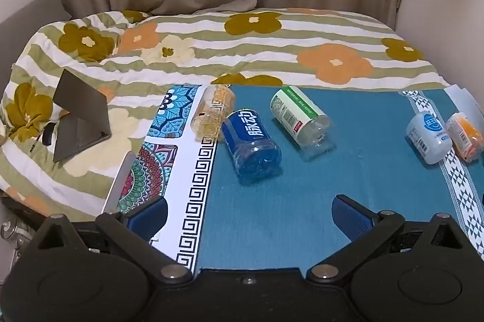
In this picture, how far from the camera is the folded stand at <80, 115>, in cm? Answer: About 61.6 cm from the camera.
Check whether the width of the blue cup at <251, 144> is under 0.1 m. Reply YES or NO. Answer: YES
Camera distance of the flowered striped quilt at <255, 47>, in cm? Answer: The camera is 97.8 cm from the flowered striped quilt at <255, 47>.
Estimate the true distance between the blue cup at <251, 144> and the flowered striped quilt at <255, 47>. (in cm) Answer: Around 75.2 cm.
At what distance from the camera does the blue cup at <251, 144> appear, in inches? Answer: Its depth is about 13.0 in.
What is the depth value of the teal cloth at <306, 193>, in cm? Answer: The camera is 34.5 cm from the teal cloth at <306, 193>.
